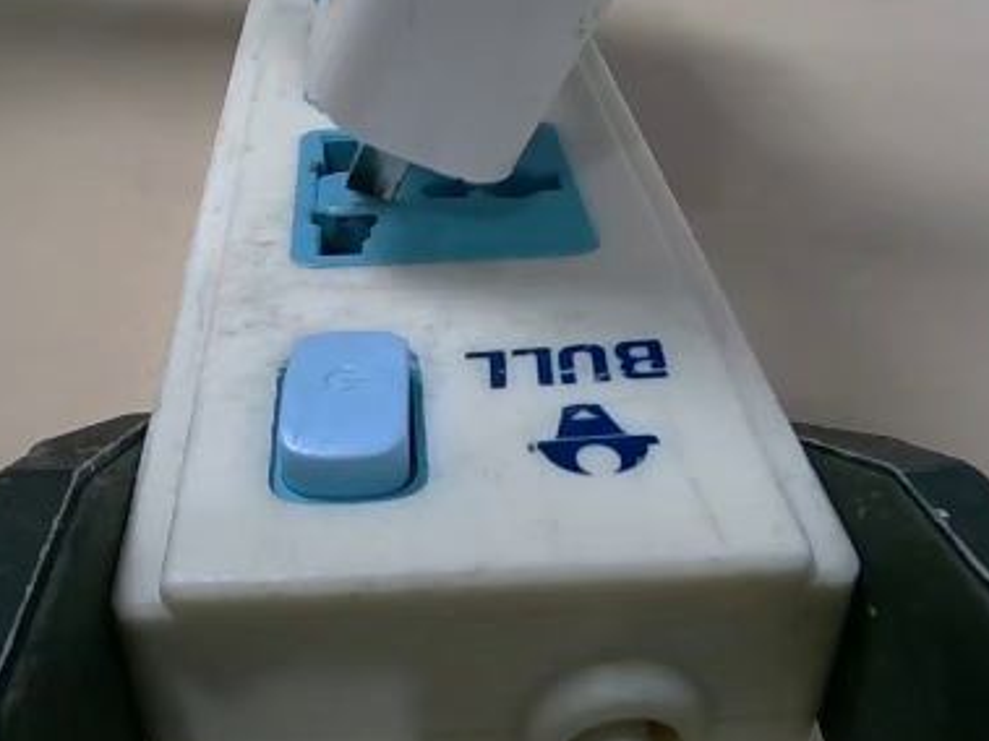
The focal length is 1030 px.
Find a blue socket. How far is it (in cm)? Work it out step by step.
Location: (444, 207)
Opposite edges: (295, 198), (579, 195)
Size in pixels = √((579 - 295)² + (198 - 195)²) = 284 px
True size ≈ 3.2 cm
Depth = focal length · true size / size in pixels = 1030 · 3.2 / 284 = 11.6 cm
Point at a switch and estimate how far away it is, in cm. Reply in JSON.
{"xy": [345, 416], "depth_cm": 8.1}
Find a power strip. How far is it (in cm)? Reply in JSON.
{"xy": [471, 434], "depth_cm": 8.4}
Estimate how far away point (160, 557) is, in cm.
7.4
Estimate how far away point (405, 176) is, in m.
0.117
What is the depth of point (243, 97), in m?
0.141
